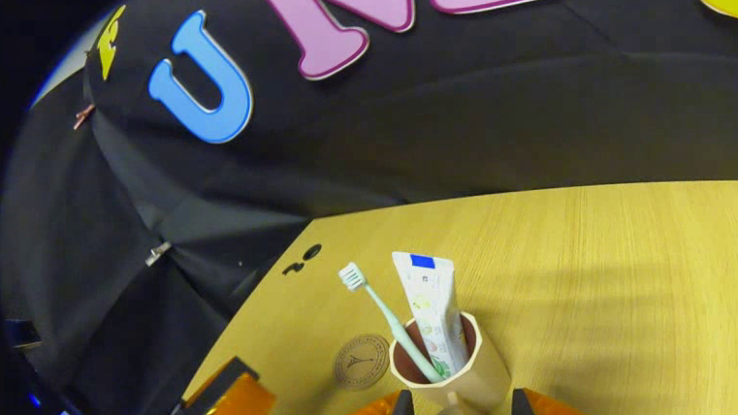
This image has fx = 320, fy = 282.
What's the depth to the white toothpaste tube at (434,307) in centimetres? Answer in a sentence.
The distance from the camera to the white toothpaste tube at (434,307) comes out to 18.9 cm.
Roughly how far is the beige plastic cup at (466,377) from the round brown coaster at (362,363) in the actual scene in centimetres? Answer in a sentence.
distance from the beige plastic cup at (466,377) to the round brown coaster at (362,363) is roughly 19.8 cm
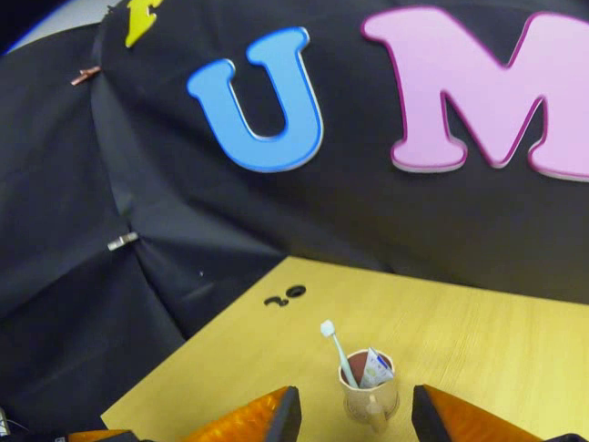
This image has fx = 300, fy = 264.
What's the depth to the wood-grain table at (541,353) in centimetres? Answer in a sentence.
The distance from the camera to the wood-grain table at (541,353) comes out to 30.5 cm.
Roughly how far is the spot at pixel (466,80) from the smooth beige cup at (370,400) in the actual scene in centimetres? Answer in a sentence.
distance from the spot at pixel (466,80) to the smooth beige cup at (370,400) is roughly 48.7 cm
